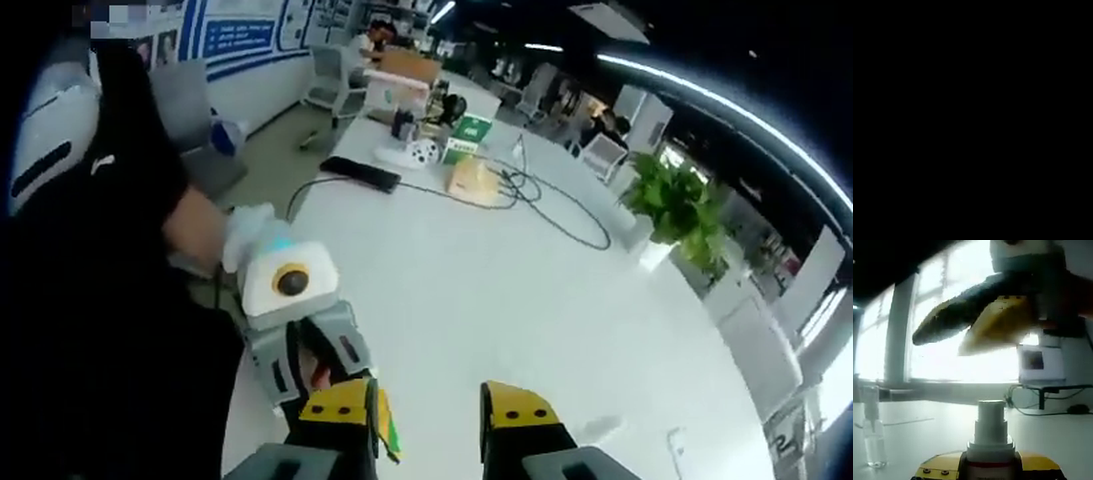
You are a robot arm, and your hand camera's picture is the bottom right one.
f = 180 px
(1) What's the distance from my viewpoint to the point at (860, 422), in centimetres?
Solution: Approximately 47.2 centimetres.
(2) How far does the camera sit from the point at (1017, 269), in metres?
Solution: I'd estimate 0.162 metres.
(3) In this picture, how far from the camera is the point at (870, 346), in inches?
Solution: Somewhere near 120.7 inches.
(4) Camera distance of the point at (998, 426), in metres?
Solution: Around 0.093 metres.
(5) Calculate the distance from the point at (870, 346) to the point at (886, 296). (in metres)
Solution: Somewhere around 0.999 metres.
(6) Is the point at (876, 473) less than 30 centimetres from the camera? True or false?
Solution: True
